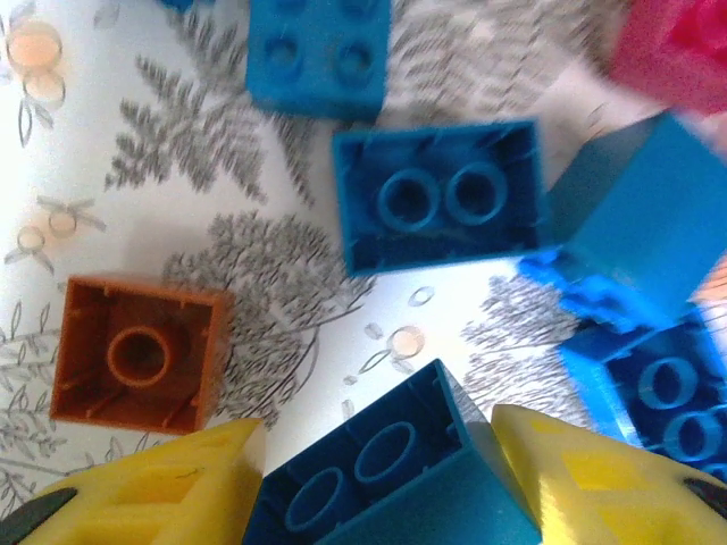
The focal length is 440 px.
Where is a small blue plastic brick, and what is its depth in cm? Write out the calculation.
Location: (448, 195)
Edge pixels: (340, 205), (541, 182)
Span in pixels = sqrt((541 - 340)**2 + (205 - 182)**2) = 202 px
Actual span ~ 4.6 cm
Distance = focal length * actual span / span in pixels = 440 * 4.6 / 202 = 10.0 cm
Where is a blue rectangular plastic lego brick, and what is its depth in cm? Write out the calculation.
Location: (316, 56)
Edge pixels: (247, 53), (386, 61)
Span in pixels = sqrt((386 - 247)**2 + (61 - 53)**2) = 139 px
Actual span ~ 3.1 cm
Distance = focal length * actual span / span in pixels = 440 * 3.1 / 139 = 9.8 cm
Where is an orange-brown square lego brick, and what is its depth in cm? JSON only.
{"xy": [142, 349], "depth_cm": 11.3}
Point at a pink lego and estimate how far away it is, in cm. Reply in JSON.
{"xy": [670, 56], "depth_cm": 10.4}
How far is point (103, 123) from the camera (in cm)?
11.3
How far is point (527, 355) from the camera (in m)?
0.13
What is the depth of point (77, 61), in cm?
11.1
